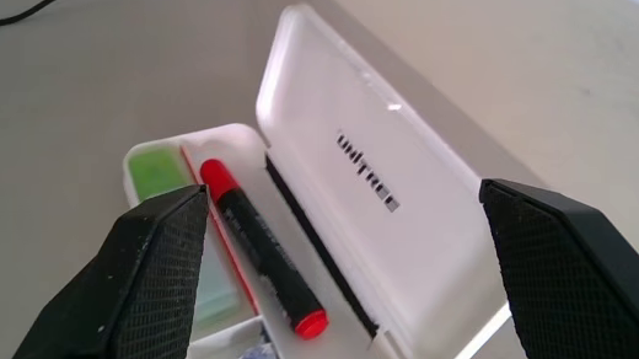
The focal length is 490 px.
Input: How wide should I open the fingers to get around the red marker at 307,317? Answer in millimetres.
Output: 17
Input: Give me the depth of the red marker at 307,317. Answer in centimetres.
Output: 22.3
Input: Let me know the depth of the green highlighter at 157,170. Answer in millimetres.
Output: 291
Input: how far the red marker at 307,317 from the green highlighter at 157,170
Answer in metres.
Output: 0.131
